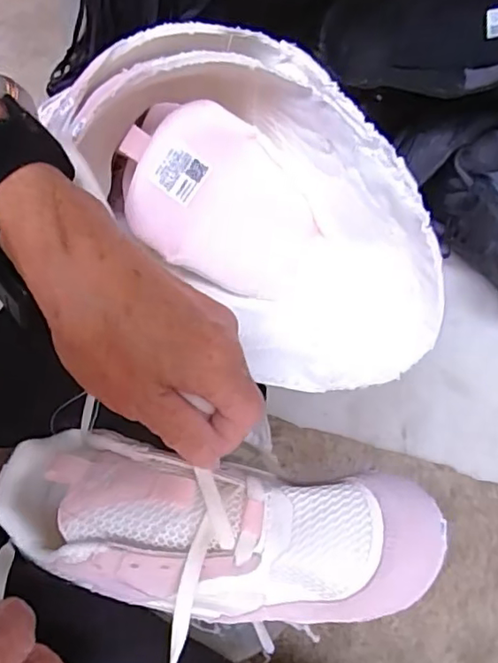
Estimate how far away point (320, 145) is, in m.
0.244
